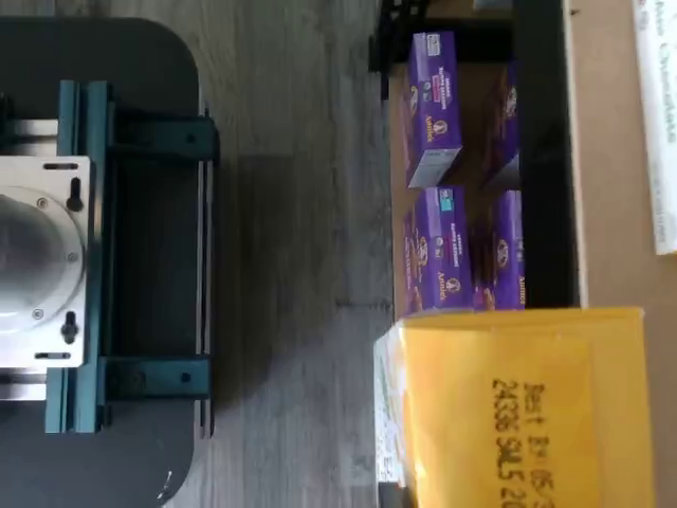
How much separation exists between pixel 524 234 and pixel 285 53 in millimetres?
788

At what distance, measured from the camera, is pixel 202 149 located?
0.630 meters

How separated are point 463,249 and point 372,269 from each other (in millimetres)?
287

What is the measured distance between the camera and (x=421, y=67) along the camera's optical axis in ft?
2.390

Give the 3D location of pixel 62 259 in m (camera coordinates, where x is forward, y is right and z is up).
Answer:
(0.557, -0.247, 0.005)

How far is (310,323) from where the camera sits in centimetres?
96.1

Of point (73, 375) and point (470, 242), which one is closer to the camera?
point (73, 375)

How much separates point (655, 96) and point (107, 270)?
0.481 m

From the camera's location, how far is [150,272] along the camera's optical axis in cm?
64.3

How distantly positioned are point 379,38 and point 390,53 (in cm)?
2.7

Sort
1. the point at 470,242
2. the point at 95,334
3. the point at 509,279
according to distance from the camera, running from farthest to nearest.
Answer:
the point at 470,242 > the point at 509,279 > the point at 95,334

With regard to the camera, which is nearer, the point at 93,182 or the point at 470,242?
the point at 93,182

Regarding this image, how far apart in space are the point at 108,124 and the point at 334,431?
55.0 centimetres

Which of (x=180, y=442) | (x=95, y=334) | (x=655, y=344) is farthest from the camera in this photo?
(x=180, y=442)

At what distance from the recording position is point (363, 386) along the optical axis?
0.951 meters

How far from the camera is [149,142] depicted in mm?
625

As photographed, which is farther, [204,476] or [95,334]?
[204,476]

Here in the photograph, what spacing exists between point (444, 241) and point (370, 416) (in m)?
0.354

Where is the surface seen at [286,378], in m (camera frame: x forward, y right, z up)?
(0.948, -0.091, -0.168)

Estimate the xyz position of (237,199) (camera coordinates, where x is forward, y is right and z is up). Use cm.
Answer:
(98.2, -17.0, 10.2)

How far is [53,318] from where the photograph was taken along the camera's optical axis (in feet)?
1.828

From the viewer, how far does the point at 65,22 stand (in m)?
0.667

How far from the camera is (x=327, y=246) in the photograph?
978mm
